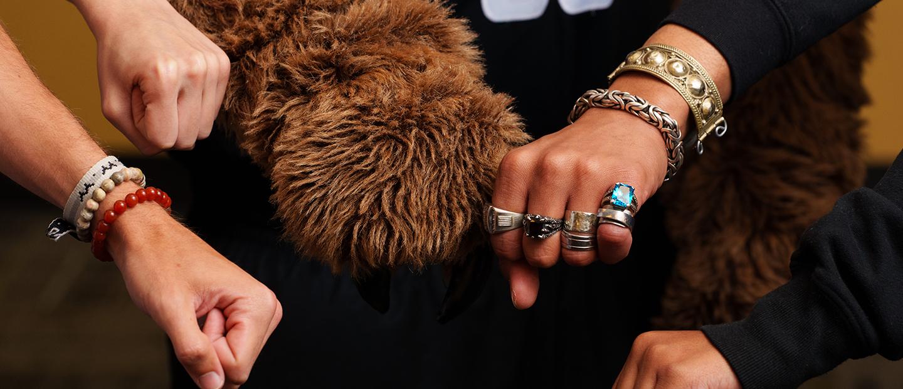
the gold tone bracelet @ <683, 83> len (millimeters) ... 70
the silver chain bracelet @ <640, 113> len (millimeters) ... 65
